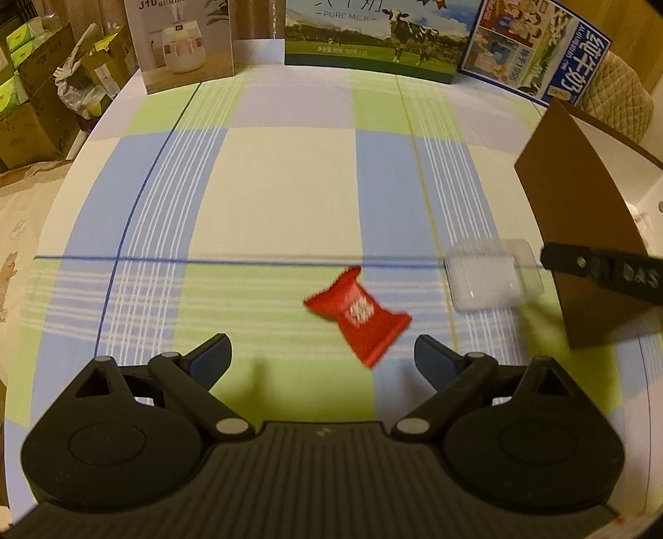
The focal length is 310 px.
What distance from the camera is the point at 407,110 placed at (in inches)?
14.18

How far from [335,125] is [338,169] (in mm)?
73

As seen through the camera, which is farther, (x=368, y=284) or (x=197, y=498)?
(x=368, y=284)

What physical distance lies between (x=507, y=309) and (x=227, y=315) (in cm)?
23.6

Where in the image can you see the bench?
(269, 186)

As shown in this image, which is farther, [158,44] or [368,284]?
[158,44]

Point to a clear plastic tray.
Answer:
(492, 275)

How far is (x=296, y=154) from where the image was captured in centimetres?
30.3

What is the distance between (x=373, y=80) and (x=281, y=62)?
0.466ft

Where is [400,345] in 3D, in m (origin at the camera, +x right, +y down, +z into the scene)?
(0.056, 0.060, 0.220)

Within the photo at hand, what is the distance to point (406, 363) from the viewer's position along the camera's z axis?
0.699 ft

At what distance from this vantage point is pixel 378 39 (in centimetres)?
35.6

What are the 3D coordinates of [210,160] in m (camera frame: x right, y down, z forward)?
(-0.117, -0.106, 0.291)

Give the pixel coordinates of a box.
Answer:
(182, 42)

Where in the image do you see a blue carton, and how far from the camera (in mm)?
[538, 54], 355 mm

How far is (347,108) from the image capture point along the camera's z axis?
34.8 centimetres

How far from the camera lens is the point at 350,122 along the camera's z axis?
0.335 meters

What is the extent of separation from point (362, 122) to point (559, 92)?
453mm

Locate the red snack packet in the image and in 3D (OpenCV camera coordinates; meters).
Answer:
(358, 316), at (0.023, 0.035, 0.204)

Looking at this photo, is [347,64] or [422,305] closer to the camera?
[422,305]

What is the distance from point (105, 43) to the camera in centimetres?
54.8

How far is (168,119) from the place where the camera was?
1.053 feet
